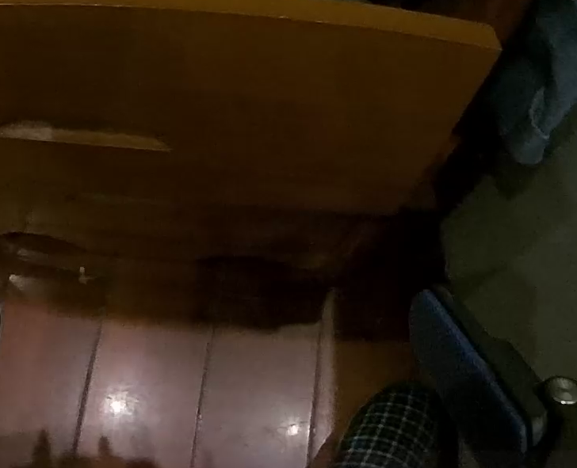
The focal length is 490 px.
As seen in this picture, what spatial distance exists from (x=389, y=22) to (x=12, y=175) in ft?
0.823

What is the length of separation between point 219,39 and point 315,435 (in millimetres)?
403

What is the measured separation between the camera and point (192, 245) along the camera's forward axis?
46.9 centimetres

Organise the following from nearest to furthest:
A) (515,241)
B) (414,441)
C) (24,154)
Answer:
1. (24,154)
2. (515,241)
3. (414,441)

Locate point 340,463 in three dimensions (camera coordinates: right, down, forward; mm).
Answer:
(51, 202, 395)

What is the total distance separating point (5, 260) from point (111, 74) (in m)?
0.391

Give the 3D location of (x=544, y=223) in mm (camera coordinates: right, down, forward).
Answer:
(174, 0, 300)

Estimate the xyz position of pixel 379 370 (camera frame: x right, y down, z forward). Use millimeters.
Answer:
(98, 145, 498)

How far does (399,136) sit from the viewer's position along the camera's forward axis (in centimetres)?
23.3

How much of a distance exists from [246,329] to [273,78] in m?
0.347

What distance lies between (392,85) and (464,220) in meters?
0.245

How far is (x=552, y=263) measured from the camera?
0.951 ft

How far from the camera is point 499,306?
1.148ft

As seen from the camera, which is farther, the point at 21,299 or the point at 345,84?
the point at 21,299

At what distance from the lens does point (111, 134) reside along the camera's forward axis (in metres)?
0.232

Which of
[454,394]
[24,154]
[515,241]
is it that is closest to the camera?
[454,394]

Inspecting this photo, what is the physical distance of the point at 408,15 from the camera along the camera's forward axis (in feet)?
0.558

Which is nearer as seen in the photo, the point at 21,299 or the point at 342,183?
the point at 342,183

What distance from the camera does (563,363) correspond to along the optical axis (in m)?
0.271

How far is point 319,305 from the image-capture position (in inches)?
20.39

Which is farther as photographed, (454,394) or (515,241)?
(515,241)

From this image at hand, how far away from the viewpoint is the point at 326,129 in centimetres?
22.8

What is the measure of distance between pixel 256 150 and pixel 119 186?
0.097m
